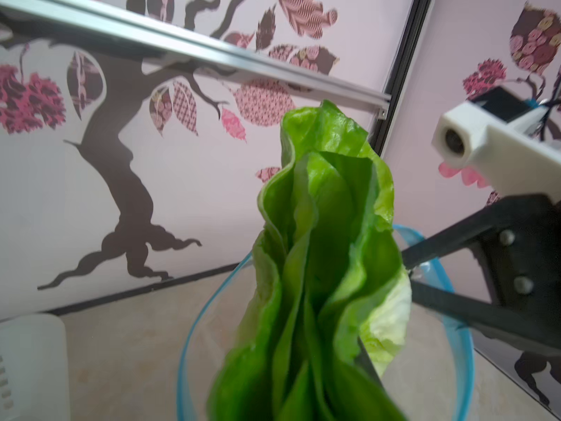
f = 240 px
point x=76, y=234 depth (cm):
43.7
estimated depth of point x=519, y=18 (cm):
40.1
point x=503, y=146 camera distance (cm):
13.0
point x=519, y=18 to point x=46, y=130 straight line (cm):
84.1
